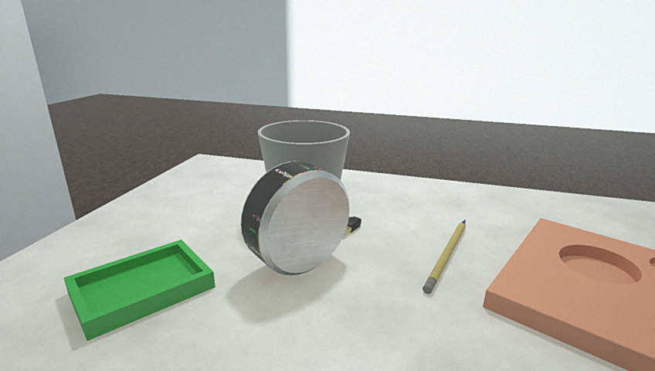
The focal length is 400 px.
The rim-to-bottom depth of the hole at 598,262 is 1.1 cm.
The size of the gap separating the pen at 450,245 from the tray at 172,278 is 15.4 cm.
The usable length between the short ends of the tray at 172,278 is 7.4 cm.
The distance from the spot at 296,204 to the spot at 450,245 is 14.9 cm.
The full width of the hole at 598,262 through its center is 5.5 cm.
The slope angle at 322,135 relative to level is 81°.
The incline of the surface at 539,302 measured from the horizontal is 0°.
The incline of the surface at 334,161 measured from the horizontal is 81°.
